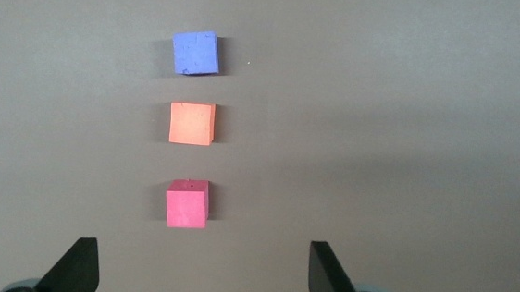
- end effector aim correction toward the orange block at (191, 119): 4.2 centimetres to the left, 3.9 centimetres up.
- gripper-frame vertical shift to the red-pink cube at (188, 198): 8.3 centimetres down.
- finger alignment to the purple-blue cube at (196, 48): 3.4 centimetres to the left, 14.3 centimetres up.
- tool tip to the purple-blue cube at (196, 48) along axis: 37.2 centimetres.
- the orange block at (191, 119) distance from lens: 53.3 centimetres.
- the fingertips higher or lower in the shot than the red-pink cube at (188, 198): Lower.
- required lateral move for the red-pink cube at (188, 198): Left.
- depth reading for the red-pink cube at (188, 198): 55.2 centimetres.
